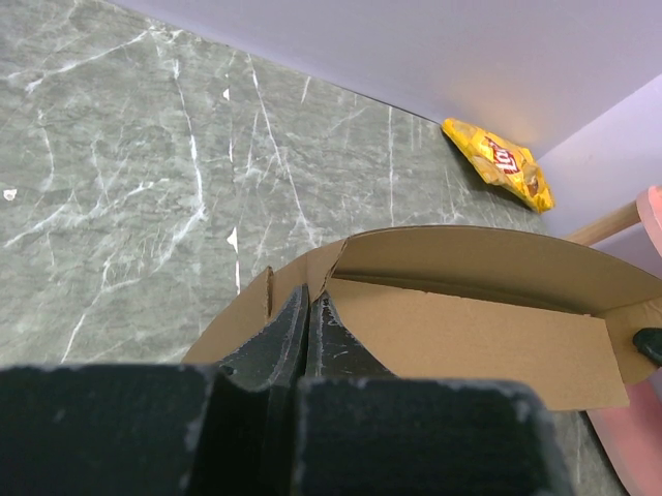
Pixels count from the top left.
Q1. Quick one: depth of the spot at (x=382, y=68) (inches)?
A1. 24.1 in.

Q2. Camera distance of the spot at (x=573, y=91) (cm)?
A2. 68.6 cm.

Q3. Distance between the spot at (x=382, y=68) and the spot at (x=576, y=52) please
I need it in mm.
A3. 306 mm.

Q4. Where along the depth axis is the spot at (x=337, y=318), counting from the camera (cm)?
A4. 11.3 cm.

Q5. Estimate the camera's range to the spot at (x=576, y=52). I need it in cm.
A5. 62.1 cm.

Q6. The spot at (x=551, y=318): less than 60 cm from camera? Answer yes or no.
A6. Yes.

